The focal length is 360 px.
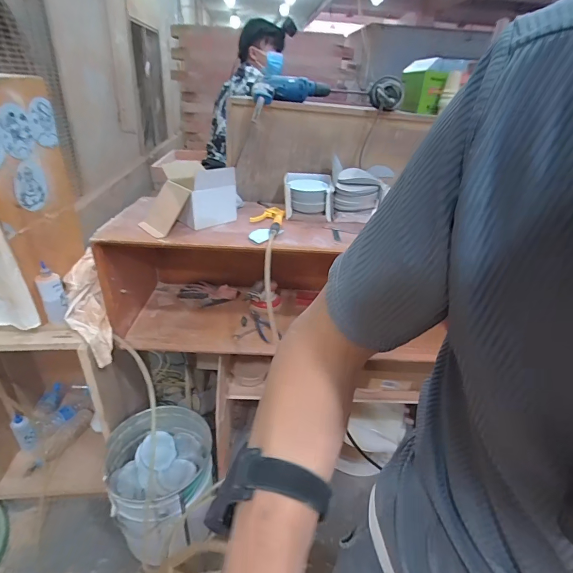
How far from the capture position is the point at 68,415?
52.70 inches

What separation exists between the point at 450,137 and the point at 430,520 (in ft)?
1.089

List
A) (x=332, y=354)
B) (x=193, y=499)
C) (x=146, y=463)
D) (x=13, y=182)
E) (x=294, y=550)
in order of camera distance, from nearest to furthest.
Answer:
1. (x=294, y=550)
2. (x=332, y=354)
3. (x=13, y=182)
4. (x=193, y=499)
5. (x=146, y=463)

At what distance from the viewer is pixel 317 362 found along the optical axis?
0.975 feet

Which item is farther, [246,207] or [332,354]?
[246,207]

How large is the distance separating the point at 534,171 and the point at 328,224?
860 mm

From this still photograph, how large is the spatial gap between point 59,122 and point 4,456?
2100 millimetres

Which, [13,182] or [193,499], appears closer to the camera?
[13,182]

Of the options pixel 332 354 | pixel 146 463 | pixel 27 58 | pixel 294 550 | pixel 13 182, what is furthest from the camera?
pixel 27 58

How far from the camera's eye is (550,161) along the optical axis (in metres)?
0.160

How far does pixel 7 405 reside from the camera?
1155 millimetres

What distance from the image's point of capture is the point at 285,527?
0.779 ft

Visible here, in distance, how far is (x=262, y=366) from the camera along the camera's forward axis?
120.0 centimetres

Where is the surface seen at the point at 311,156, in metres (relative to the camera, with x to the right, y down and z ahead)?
(0.078, -0.407, 1.119)

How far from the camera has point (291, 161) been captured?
1.120m

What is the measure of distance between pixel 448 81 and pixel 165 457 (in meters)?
1.420

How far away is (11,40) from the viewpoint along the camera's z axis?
74.91 inches

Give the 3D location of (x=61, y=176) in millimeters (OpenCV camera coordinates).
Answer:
(-634, -309, 1011)

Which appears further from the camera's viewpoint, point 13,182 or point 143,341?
point 143,341

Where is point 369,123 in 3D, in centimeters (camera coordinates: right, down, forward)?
(23.6, -46.2, 101.3)

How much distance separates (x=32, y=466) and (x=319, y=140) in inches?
55.77

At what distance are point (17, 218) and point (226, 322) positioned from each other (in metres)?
0.589

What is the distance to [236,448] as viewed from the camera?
142.1 cm
